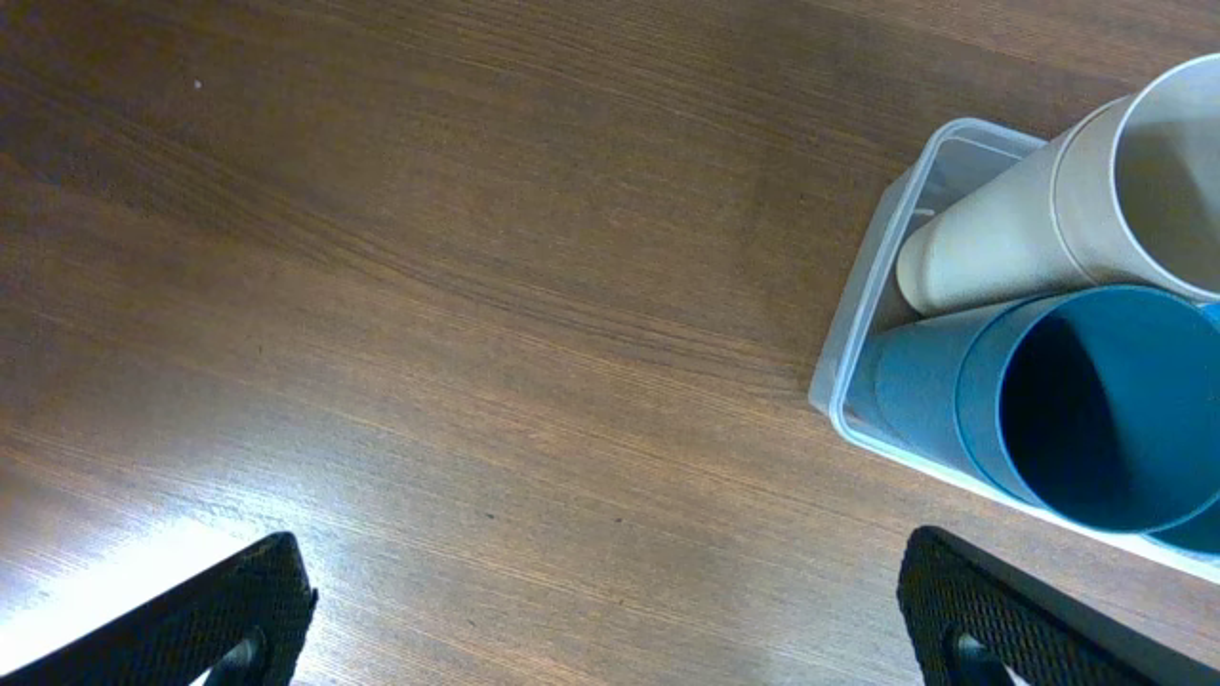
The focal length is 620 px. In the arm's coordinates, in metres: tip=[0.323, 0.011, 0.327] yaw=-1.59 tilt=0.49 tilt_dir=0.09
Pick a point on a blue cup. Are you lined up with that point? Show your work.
Blue cup: at (1049, 391)
Where the gripper would land: (636, 407)
Error right in the image ≈ 0.214 m
Error up in the image ≈ 0.018 m
Image right, in the arm's axes = (cos(yaw), sin(yaw)) = (cos(-1.59), sin(-1.59)) = (-0.019, -1.000)
Image up, in the arm's axes = (-sin(yaw), cos(yaw)) = (1.000, -0.019)
Move = error right × image right + error up × image up = 0.214 × (-0.019, -1.000) + 0.018 × (1.000, -0.019) = (0.014, -0.214) m
New position = tip + move = (0.323, 0.011) + (0.014, -0.214) = (0.337, -0.203) m
Length of the move = √(0.014² + (-0.214)²) = 0.214 m
Lined up (within 0.02 m)? 0.214 ≥ 0.02, so no
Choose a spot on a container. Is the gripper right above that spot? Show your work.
Container: at (973, 149)
Where the gripper would land: (636, 407)
Error right in the image ≈ 0.180 m
Error up in the image ≈ 0.147 m
Image right, in the arm's axes = (cos(yaw), sin(yaw)) = (cos(-1.59), sin(-1.59)) = (-0.019, -1.000)
Image up, in the arm's axes = (-sin(yaw), cos(yaw)) = (1.000, -0.019)
Move = error right × image right + error up × image up = 0.180 × (-0.019, -1.000) + 0.147 × (1.000, -0.019) = (0.144, -0.183) m
New position = tip + move = (0.323, 0.011) + (0.144, -0.183) = (0.467, -0.172) m
Length of the move = √(0.144² + (-0.183)²) = 0.233 m
Lined up (within 0.02 m)? 0.233 ≥ 0.02, so no
